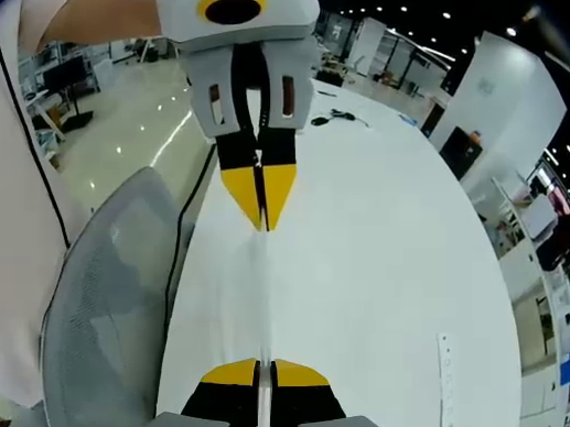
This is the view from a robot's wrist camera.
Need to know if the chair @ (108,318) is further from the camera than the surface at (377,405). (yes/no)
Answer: No.
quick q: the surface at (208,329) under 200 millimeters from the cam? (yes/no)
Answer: No.
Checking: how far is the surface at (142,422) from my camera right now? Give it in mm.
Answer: 182 millimeters.
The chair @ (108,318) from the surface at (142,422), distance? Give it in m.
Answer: 0.168 meters.
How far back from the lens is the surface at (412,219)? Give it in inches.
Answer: 25.8 inches.
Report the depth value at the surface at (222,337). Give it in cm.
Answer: 32.0 centimeters.
